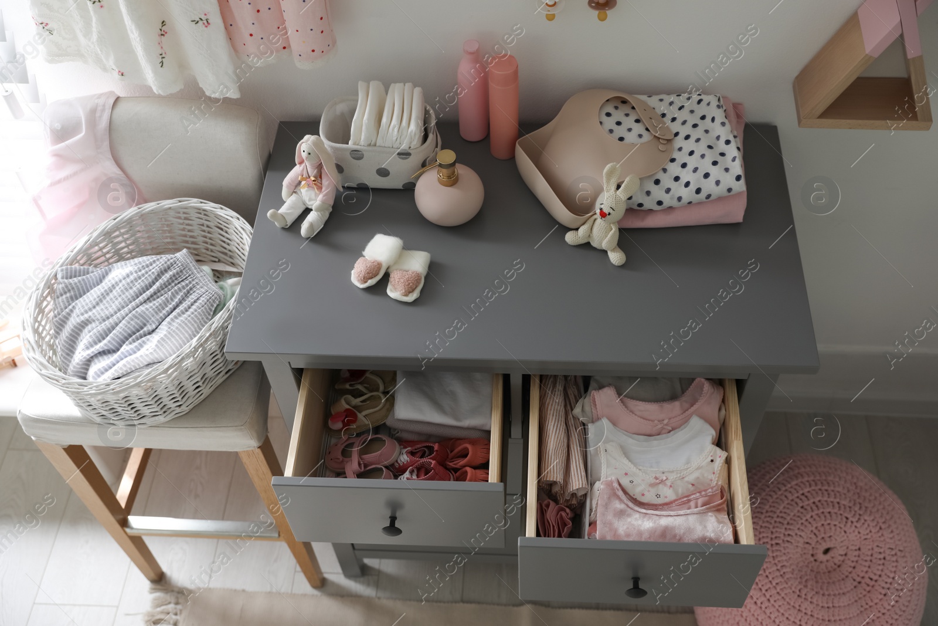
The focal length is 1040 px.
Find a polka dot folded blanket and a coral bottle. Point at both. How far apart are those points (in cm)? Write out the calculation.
Polka dot folded blanket: pixel (692, 148), depth ≈ 177.1 cm
Coral bottle: pixel (503, 106), depth ≈ 180.4 cm
Difference in the image plane ≈ 33.1 cm
Depth difference = 180.4 - 177.1 = 3.3 cm
Total distance = sqrt(difference in the image plane^2 + depth difference^2) = sqrt(33.1^2 + 3.3^2) = 33.3 cm
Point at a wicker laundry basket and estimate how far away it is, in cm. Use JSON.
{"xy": [190, 361], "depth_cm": 174.4}
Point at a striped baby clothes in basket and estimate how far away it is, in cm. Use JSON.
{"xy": [129, 314], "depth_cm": 183.1}
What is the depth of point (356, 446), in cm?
186.0
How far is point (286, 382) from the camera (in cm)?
176.2
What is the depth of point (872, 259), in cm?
217.5
